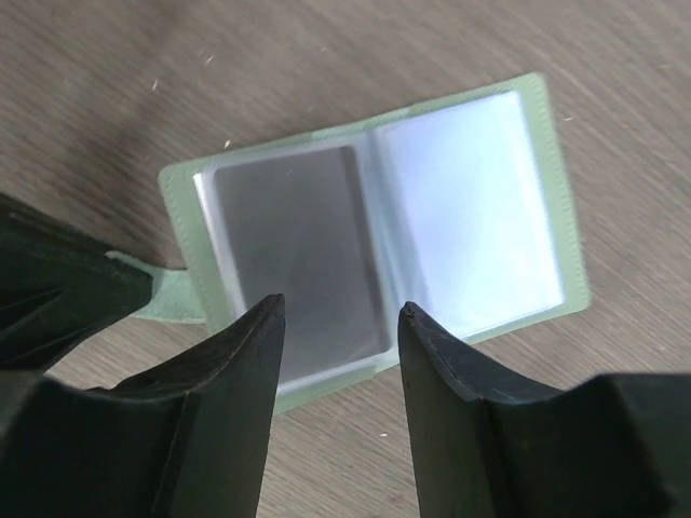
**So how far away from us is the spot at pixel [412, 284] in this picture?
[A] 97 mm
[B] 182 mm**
B

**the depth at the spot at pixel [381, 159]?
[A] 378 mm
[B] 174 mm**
B

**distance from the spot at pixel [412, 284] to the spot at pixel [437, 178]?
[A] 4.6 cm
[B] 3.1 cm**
A

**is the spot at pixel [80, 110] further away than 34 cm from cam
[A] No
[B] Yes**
A

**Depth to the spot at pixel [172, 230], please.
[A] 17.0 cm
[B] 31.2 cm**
A

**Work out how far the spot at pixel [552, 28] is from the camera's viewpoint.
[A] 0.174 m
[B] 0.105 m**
A

